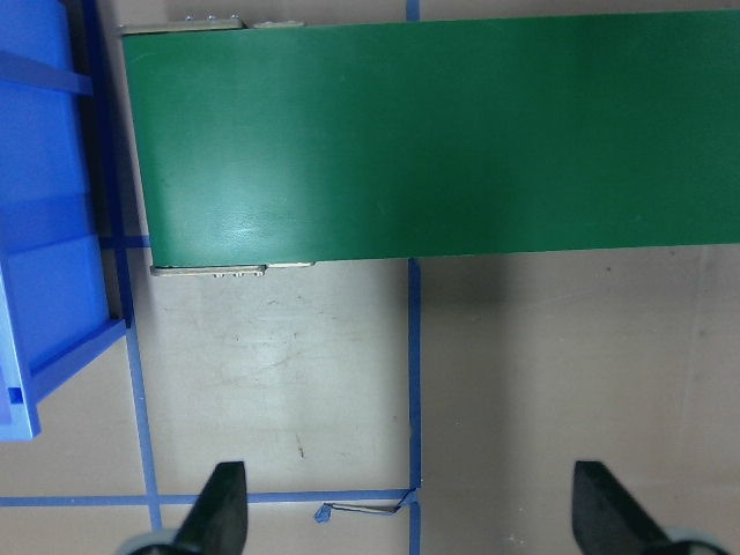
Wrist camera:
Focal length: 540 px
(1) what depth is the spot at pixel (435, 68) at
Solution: About 0.356 m.
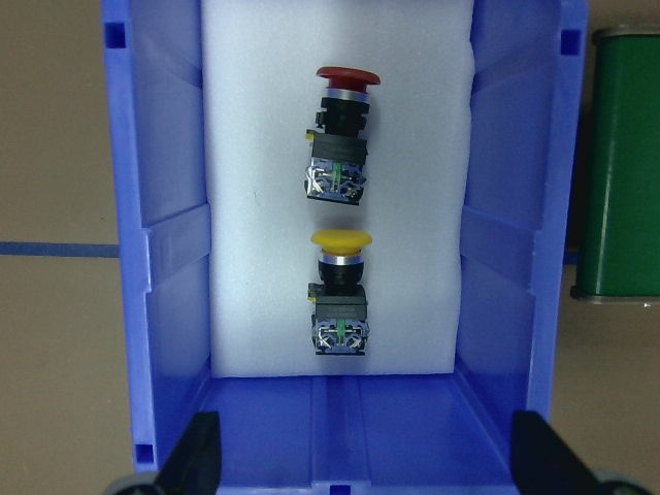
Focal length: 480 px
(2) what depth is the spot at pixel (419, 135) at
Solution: About 0.312 m.
